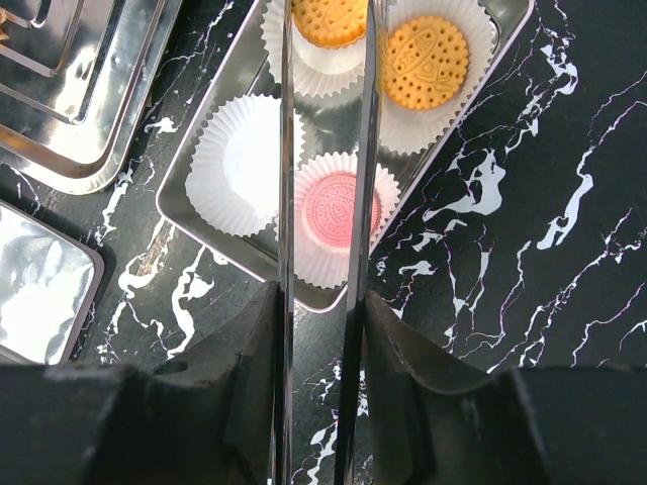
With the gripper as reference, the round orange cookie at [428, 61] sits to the right.
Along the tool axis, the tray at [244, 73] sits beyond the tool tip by 13.1 centimetres.
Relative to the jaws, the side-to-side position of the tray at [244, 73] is 4.3 centimetres to the left.
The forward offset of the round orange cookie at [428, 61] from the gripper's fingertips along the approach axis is 13.6 centimetres.
